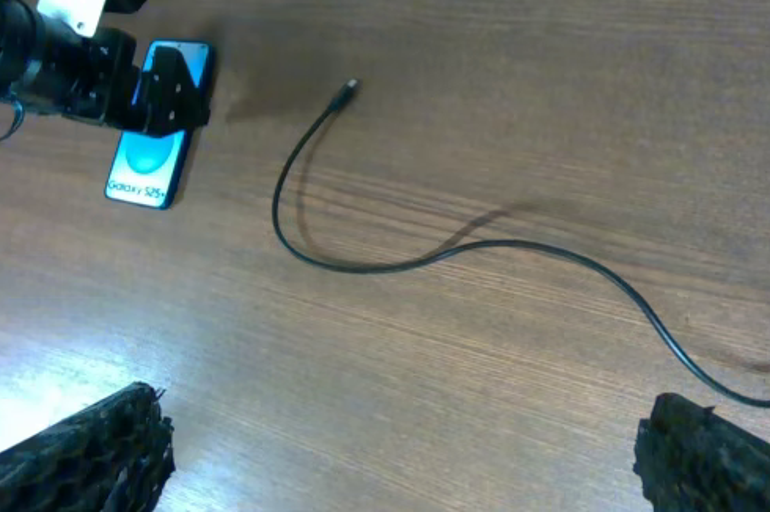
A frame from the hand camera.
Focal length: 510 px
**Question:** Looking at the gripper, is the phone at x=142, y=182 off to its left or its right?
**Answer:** Left.

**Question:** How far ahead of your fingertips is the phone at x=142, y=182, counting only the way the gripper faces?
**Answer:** Around 357 mm.

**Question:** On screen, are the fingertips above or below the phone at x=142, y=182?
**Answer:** Below.

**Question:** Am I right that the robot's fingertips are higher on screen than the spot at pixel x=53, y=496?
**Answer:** Yes.

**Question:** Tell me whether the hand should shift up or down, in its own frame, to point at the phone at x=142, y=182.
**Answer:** Down.

